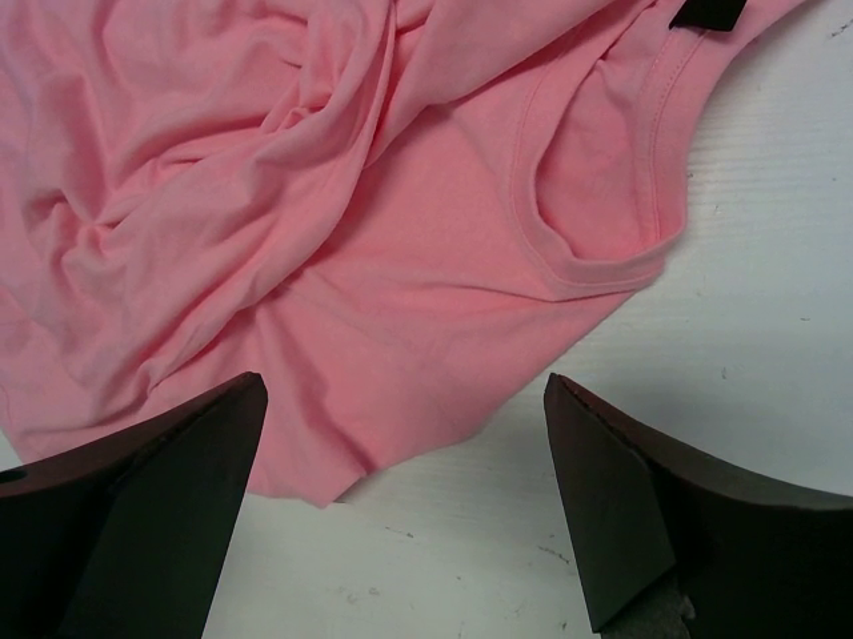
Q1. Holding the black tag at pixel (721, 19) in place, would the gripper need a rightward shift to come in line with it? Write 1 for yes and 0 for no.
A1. 1

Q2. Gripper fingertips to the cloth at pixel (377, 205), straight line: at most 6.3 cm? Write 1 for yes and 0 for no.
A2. 0

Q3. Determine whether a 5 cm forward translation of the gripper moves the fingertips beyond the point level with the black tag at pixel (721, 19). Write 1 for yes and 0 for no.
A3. 0

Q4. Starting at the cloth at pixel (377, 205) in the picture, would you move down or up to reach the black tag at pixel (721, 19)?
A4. up

